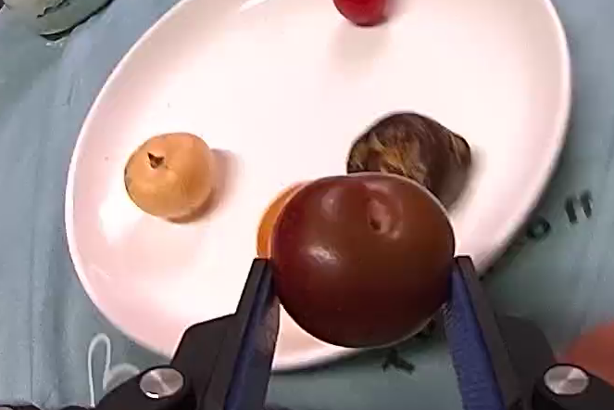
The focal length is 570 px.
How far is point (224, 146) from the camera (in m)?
0.291
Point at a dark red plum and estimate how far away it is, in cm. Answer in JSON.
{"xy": [363, 259], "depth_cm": 10.6}
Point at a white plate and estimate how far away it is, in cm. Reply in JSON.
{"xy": [466, 43], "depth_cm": 27.3}
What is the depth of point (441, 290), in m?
0.114
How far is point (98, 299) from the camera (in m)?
0.218
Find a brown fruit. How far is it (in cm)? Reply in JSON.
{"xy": [407, 150], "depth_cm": 21.6}
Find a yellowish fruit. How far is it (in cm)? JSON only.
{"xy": [169, 175], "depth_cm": 25.0}
